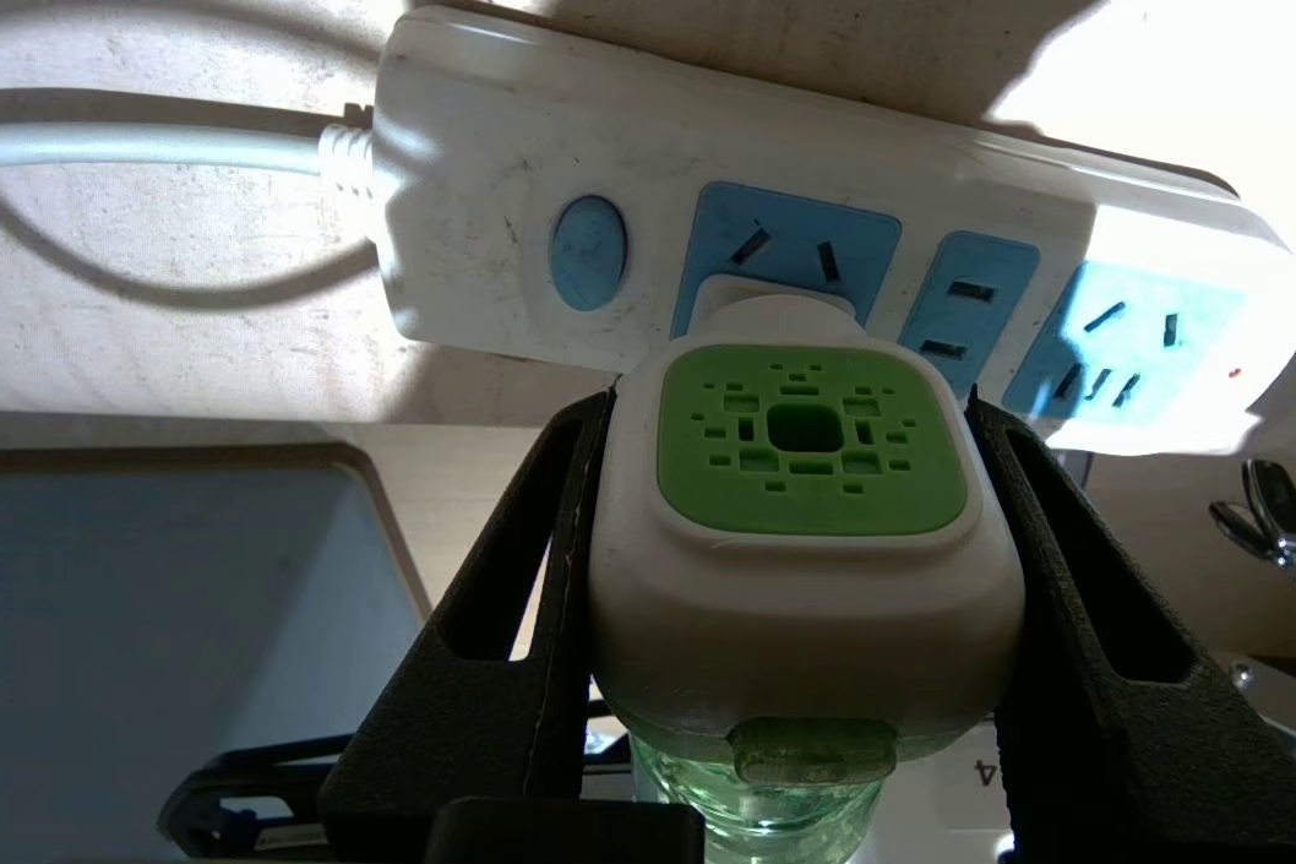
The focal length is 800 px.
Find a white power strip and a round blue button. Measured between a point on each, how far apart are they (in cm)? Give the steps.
White power strip: at (499, 147), depth ≈ 12.5 cm
Round blue button: at (587, 253), depth ≈ 13.7 cm
Difference in the image plane ≈ 1.8 cm
Depth difference = 13.7 − 12.5 = 1.2 cm
Total distance = √(difference in the image plane² + depth difference²) = √(1.8² + 1.2²) = 2.2 cm
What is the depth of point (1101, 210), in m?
0.137
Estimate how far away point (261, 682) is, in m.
0.971
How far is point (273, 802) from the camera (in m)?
0.393
